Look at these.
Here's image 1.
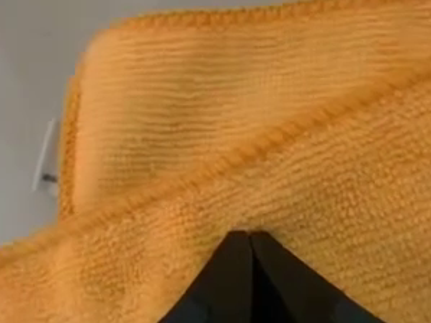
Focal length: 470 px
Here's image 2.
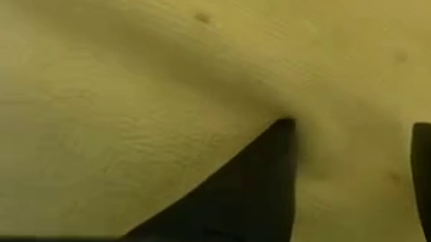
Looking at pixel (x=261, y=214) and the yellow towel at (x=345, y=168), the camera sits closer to pixel (x=261, y=214).
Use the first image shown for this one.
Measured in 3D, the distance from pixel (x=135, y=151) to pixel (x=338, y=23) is 5.3 cm.
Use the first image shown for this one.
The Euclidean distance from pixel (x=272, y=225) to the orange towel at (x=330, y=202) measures 1.3 cm.
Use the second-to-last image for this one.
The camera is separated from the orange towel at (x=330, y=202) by 9.8 cm.
